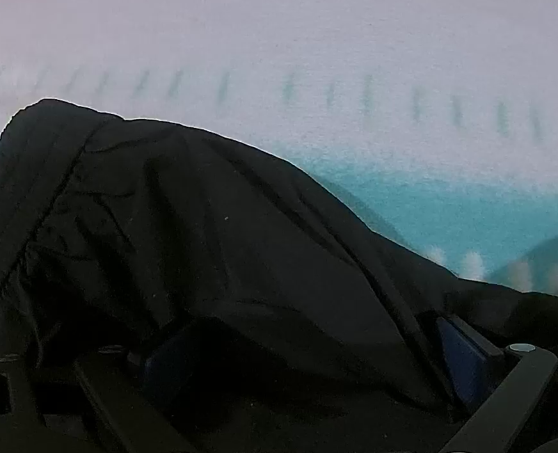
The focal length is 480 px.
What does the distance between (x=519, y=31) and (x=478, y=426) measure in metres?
0.235

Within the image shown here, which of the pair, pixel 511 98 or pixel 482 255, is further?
pixel 511 98

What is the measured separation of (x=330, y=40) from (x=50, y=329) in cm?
18.2

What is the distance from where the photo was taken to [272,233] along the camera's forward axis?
14.0cm

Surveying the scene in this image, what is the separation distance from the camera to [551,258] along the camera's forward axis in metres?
0.169

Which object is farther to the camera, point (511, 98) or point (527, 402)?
point (511, 98)

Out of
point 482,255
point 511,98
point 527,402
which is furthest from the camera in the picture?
point 511,98

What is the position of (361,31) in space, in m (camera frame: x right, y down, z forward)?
(0.041, -0.100, 0.228)

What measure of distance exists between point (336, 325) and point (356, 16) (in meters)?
0.173

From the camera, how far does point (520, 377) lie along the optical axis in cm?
8.2

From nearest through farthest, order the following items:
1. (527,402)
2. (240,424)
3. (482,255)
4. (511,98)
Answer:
(527,402) → (240,424) → (482,255) → (511,98)

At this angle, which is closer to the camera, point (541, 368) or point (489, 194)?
point (541, 368)

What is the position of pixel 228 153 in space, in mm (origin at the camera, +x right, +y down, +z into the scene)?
(-16, -23, 152)

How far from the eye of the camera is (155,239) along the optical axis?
0.139 metres

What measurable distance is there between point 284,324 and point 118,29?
19.6cm

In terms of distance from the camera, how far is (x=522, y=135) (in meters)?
0.196

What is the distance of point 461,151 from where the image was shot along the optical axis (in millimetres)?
193

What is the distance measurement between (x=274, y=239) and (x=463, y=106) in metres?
0.122

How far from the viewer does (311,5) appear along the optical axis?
0.785 ft

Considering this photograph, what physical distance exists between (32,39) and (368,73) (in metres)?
0.197

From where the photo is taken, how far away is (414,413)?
0.132 m

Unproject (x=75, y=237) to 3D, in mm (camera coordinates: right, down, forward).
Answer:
(-64, 4, 141)

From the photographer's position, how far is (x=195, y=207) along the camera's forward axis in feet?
0.469
